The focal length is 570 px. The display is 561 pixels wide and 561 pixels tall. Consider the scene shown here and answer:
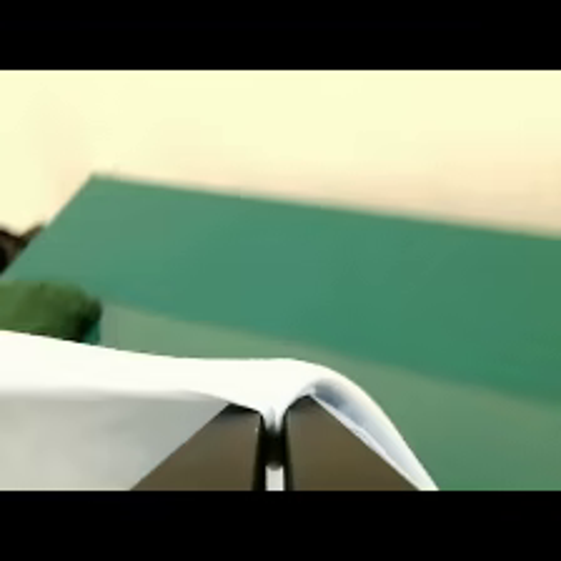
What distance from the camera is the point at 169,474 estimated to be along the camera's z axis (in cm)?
10.8

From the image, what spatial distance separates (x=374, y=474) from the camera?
111 mm
